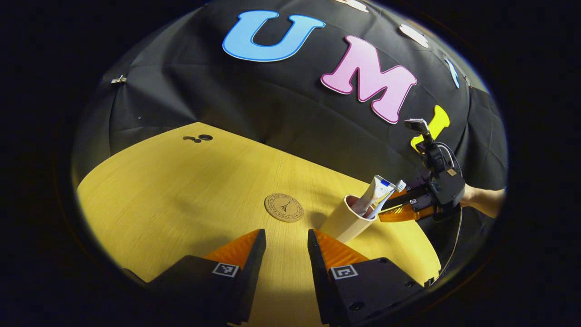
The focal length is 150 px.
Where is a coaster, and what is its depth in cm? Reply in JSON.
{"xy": [284, 207], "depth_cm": 30.0}
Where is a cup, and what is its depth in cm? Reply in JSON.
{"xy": [347, 222], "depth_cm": 21.7}
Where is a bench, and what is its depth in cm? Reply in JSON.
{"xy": [181, 190], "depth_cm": 21.7}
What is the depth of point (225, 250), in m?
0.094
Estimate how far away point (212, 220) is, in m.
0.198
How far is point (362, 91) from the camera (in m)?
0.395
